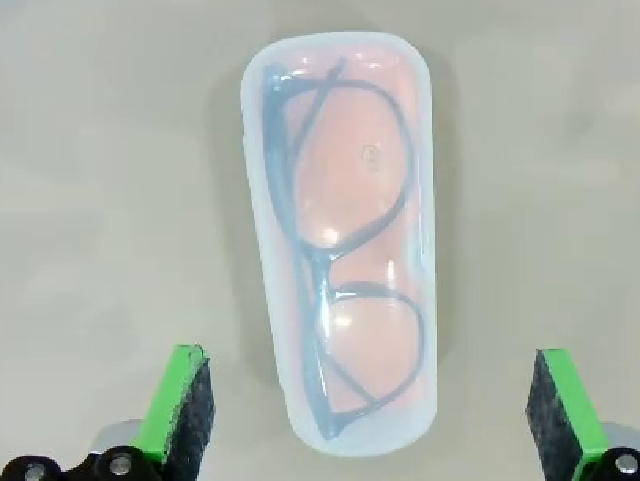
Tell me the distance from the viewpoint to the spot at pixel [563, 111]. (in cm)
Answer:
~19.6cm.
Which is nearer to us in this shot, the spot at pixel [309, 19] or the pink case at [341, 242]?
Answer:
The spot at pixel [309, 19].
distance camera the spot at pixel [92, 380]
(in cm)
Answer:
~24.9cm.
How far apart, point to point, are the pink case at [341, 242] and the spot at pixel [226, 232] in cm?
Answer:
~4.5cm.
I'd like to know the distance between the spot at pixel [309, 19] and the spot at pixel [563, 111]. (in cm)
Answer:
~10.0cm.
